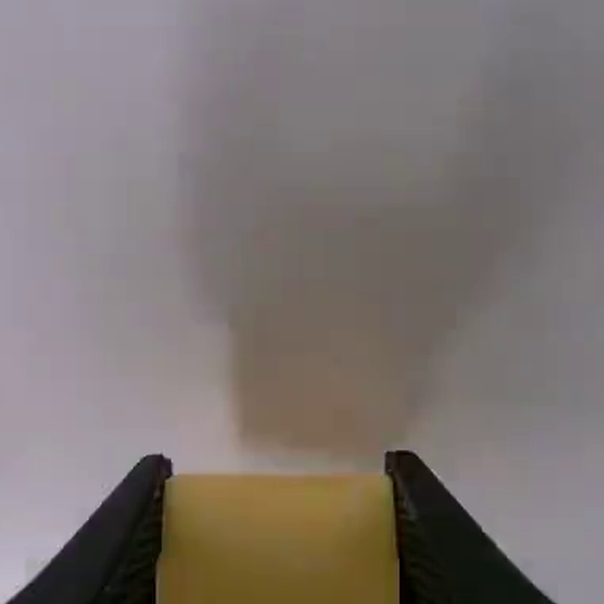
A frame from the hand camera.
measured fingertip distance to the pale yellow block at (267, 554)	0.012 m
